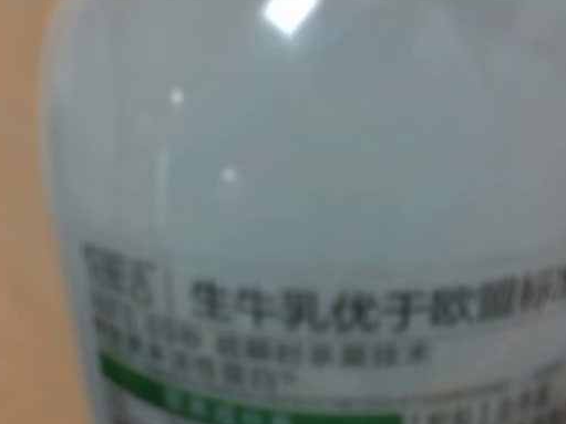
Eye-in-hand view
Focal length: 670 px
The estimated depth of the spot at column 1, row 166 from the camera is 310 mm.
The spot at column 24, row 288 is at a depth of 304 mm.
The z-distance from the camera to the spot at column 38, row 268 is 305 mm.
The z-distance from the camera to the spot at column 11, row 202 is 308 mm.
